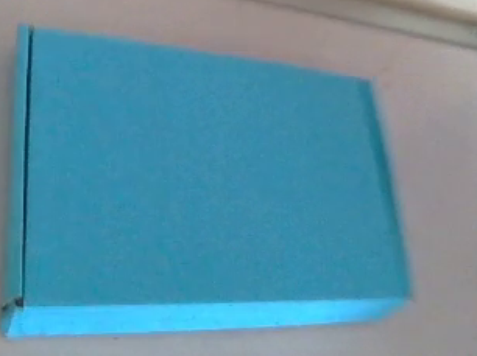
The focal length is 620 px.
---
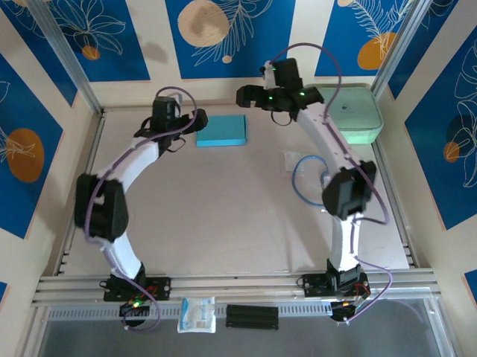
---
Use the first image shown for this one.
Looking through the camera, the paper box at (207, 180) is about 11.5in away.
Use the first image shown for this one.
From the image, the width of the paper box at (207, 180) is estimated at 5.5in.
